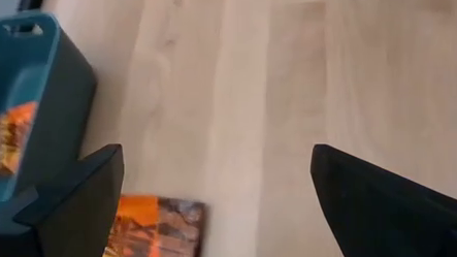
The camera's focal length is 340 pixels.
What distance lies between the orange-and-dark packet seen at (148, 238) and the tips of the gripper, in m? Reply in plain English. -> Right now, the orange-and-dark packet seen at (148, 238) is 0.177 m from the gripper tips.
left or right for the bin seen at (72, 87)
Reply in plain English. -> To line up with the bin seen at (72, 87), the gripper must shift left.
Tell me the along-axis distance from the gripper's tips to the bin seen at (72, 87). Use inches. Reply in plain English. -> The approach-axis offset between the TCP and the bin seen at (72, 87) is 7.9 in.
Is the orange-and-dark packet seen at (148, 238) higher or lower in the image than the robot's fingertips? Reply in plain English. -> The orange-and-dark packet seen at (148, 238) is lower in the image.
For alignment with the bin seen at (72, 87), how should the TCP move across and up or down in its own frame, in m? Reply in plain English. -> The in-plane displacement from the gripper axis to the bin seen at (72, 87) amounts to 0.116 m to the left and 0.034 m down.
